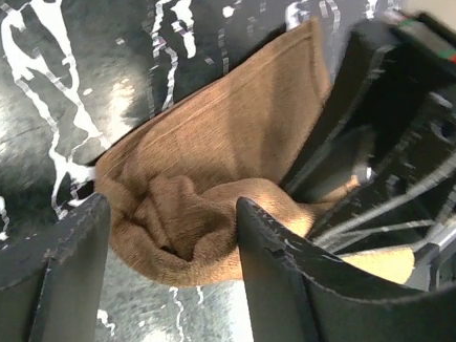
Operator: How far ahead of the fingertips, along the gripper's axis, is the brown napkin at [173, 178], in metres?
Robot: 0.031m.
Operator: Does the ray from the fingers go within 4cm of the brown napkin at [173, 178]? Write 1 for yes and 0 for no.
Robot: 1
